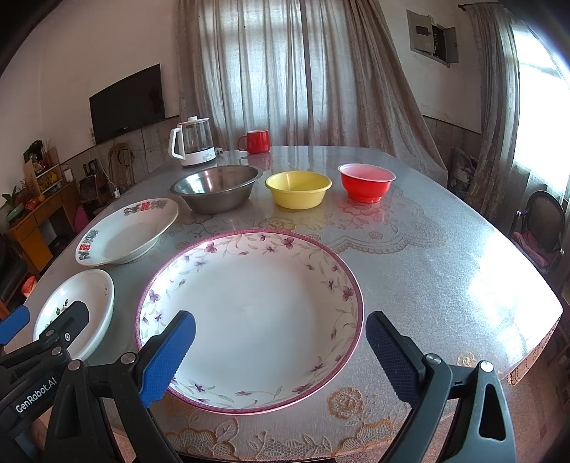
Prompt: Tell me if the purple-rimmed plate at pixel (257, 313) is beyond 14 cm from the camera. Return a boolean.
Response: true

Prompt: What's the distance to the spot at (353, 121) from the camera position?
Response: approx. 154.4 cm

Prompt: Find the distance between the spot at (429, 130) and the camera.
Response: approx. 173.4 cm

Prompt: Measure how far the purple-rimmed plate at pixel (257, 313) and the spot at (277, 293) are from each other.
Response: approx. 3.0 cm

